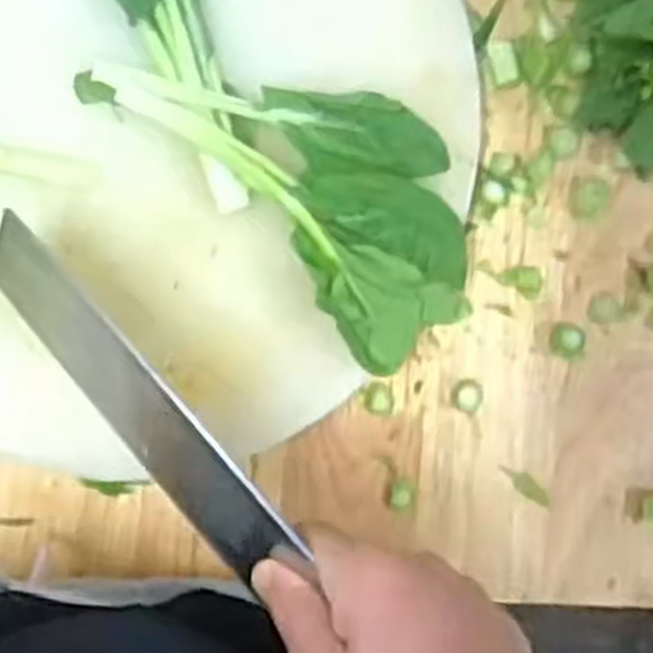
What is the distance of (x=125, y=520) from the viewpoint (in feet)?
1.905

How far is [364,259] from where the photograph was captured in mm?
543

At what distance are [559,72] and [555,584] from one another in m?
0.294

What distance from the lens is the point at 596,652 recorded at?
1.493 metres

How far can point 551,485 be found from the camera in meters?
0.643

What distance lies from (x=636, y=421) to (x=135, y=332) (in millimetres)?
300

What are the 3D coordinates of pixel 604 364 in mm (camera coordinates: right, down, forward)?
(158, 19, 645)

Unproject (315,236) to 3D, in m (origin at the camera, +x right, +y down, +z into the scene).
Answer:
(-0.006, -0.045, 0.530)

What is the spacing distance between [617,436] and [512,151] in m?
0.176

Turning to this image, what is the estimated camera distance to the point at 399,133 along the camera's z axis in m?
0.549

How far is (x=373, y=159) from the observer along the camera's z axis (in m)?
0.549

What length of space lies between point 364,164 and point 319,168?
2.5 centimetres

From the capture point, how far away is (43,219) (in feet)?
1.684

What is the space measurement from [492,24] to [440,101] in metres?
0.076

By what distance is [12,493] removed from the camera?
22.19 inches

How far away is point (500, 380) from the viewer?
63.1 centimetres

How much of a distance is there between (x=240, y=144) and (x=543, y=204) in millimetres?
198

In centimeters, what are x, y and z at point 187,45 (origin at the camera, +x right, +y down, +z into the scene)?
(-7.0, -14.1, 52.0)
